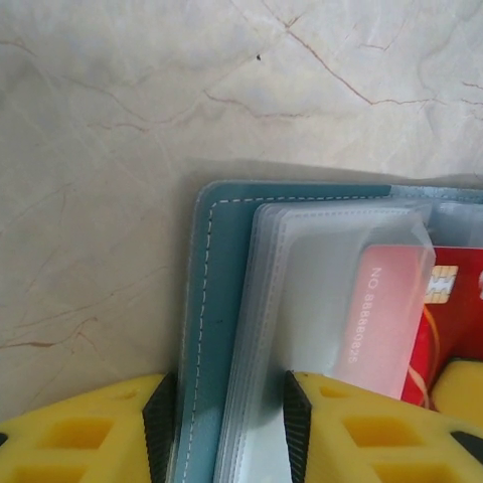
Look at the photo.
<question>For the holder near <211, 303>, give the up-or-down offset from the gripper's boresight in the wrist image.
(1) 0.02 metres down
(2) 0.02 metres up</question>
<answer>(2)</answer>
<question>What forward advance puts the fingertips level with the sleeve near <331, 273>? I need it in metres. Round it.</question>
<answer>0.01 metres</answer>
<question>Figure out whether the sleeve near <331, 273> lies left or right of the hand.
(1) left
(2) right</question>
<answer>(2)</answer>
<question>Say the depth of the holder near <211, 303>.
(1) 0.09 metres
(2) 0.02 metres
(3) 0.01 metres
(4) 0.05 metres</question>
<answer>(1)</answer>
